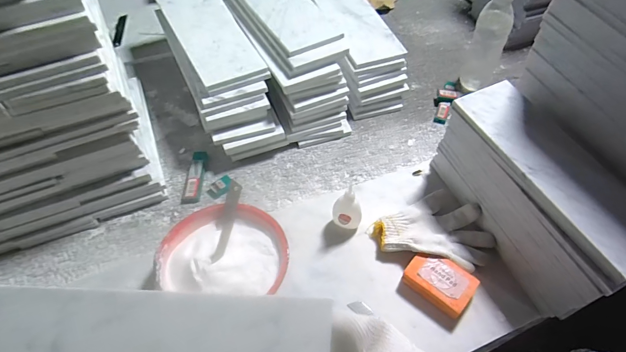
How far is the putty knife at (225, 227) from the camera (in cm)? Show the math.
Edge pixels: (237, 182), (214, 262)
Physical size across the view ≈ 11.5 cm
Size in the image = sqrt((237 - 214)^2 + (262 - 182)^2) = 83 px
Focal length ≈ 360 px
Distance = focal length * physical size / size in the image = 360 * 11.5 / 83 = 49.9 cm
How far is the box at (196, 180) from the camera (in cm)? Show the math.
Edge pixels: (202, 151), (189, 203)
Physical size across the view ≈ 9.1 cm
Size in the image = sqrt((202 - 189)^2 + (203 - 151)^2) = 54 px
Distance = focal length * physical size / size in the image = 360 * 9.1 / 54 = 60.7 cm
